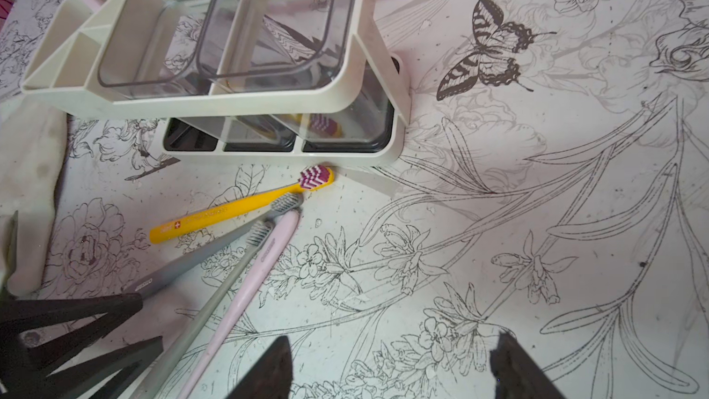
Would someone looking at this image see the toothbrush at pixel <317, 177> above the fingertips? yes
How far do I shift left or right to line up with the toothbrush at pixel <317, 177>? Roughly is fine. left 2 in
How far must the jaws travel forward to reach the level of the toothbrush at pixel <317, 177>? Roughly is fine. 6 in
